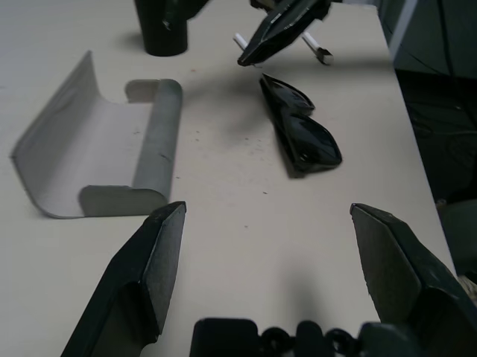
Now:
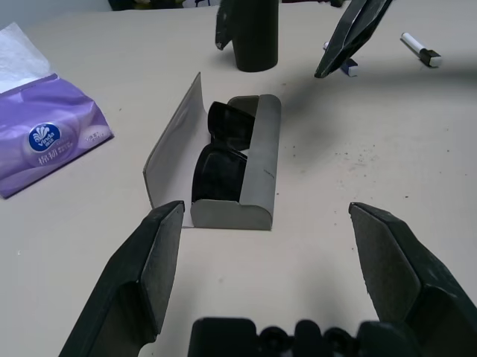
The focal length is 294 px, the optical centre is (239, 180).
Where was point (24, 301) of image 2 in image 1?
out of view
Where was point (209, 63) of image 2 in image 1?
[114, 43]
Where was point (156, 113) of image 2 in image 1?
[46, 93]
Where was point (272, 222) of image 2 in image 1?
hidden
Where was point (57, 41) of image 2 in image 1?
out of view
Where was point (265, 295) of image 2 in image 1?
hidden
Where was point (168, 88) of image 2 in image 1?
[63, 66]
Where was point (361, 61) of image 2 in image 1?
hidden
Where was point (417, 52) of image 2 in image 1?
[315, 50]
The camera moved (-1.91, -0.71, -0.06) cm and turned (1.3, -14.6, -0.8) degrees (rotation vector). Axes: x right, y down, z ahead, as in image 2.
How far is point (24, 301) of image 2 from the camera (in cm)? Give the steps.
Match in image 1: out of view, so can't triangulate
Depth by eye ~ 18.6 cm
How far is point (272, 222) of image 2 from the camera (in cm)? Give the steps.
Match in image 1: hidden, so can't triangulate
Depth by eye ~ 20.3 cm
